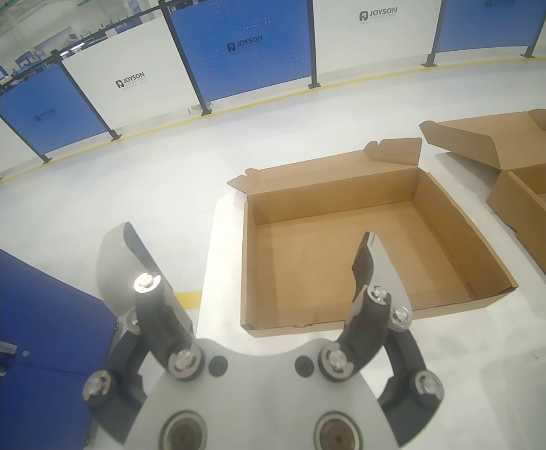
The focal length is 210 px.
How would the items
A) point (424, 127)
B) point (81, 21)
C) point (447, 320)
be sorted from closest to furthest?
point (447, 320) < point (424, 127) < point (81, 21)

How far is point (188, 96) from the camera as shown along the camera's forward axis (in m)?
2.73

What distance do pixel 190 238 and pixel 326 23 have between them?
2.74 m

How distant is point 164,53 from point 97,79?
975 mm

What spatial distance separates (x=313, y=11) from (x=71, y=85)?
10.191 feet

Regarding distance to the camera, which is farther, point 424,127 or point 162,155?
point 162,155

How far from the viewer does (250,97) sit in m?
2.81

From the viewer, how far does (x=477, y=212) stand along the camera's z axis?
0.34m

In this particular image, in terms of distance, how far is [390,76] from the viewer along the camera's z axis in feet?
7.92

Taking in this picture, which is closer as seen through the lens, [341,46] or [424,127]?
[424,127]

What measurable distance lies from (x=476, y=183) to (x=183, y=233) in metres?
1.52

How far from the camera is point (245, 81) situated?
8.594ft

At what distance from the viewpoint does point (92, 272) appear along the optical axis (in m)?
1.44

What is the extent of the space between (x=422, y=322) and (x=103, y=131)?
161.72 inches

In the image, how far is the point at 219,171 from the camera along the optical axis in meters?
1.90

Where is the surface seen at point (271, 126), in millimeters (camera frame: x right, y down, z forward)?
(84, -1071, 2205)

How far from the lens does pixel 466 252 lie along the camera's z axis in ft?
0.88

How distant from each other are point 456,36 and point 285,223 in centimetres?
372.4

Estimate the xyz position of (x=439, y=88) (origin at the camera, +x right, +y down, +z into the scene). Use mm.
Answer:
(1867, -1454, 2011)

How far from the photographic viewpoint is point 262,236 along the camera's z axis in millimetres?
401

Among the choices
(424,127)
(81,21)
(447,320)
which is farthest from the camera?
(81,21)

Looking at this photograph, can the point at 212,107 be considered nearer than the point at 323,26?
No

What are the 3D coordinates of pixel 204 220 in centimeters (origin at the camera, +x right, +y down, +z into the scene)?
(-45.2, -3.1, 153.4)
